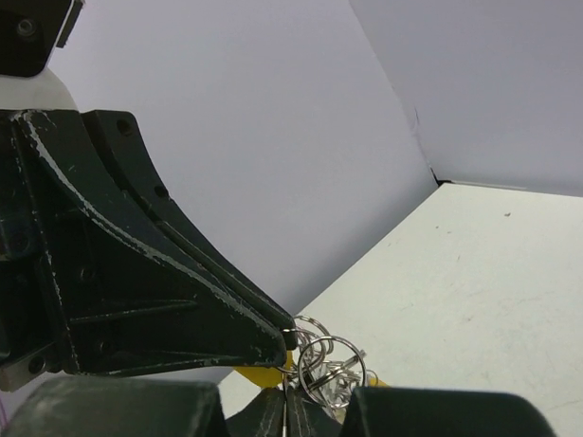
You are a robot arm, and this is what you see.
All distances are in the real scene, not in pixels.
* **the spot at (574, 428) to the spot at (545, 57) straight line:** 46.1 centimeters
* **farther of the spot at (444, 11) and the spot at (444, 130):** the spot at (444, 130)
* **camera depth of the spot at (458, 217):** 67.8 centimeters
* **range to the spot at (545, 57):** 51.8 centimeters
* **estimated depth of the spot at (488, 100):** 63.6 centimeters
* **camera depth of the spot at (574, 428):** 34.6 centimeters
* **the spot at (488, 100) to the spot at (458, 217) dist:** 20.8 centimeters
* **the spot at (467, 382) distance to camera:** 43.1 centimeters
